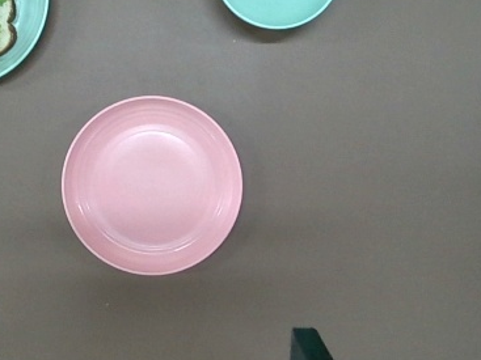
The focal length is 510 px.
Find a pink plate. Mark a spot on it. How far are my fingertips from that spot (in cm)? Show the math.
Where the fingertips would meet: at (142, 340), depth: about 16.4 cm
Pink plate: at (151, 172), depth: about 57.7 cm
Ahead = object depth - fingertip depth = 57.7 - 16.4 = 41.3 cm
Right of the fingertips: about -1.6 cm
Down from the fingertips: about -3.5 cm
Total distance = sqrt(ahead^2 + right^2 + down^2) = sqrt(41.3^2 + (-1.6)^2 + (-3.5)^2) = 41.5 cm
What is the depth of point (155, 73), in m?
0.575
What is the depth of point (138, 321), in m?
0.592
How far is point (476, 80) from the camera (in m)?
0.572
